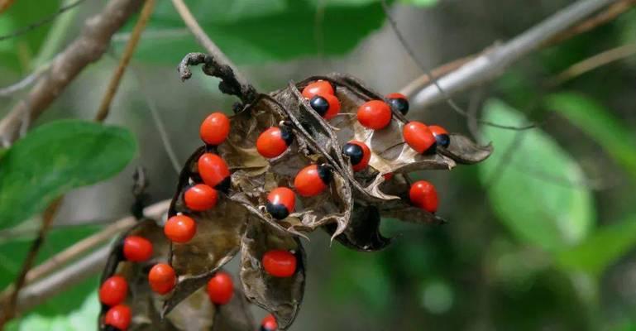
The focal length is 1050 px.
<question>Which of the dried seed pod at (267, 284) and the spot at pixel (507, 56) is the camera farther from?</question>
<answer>The spot at pixel (507, 56)</answer>
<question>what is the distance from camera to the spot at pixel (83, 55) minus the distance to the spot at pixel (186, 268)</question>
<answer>0.058 meters</answer>
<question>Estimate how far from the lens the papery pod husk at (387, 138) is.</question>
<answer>0.184 meters</answer>
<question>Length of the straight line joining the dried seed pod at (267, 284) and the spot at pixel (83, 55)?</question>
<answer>0.094 meters</answer>
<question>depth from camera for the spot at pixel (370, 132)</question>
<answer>0.185 meters</answer>
